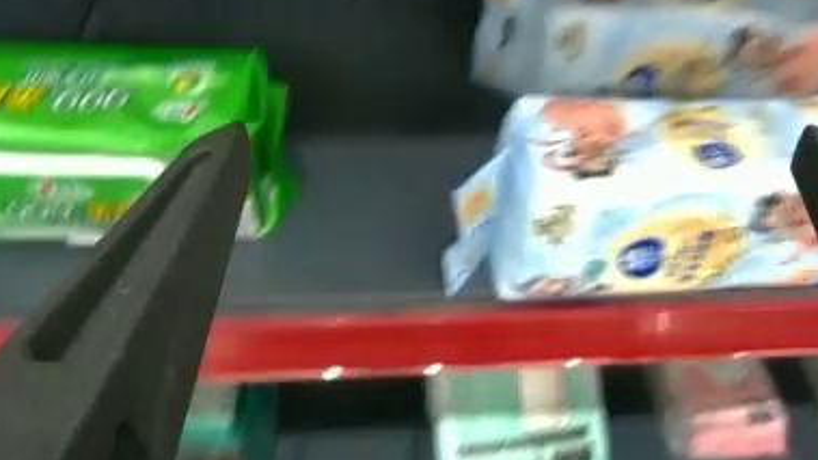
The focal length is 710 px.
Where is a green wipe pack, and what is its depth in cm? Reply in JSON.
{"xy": [65, 122], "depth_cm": 33.4}
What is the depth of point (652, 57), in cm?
46.1
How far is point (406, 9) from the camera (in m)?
0.569
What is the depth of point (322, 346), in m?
0.395
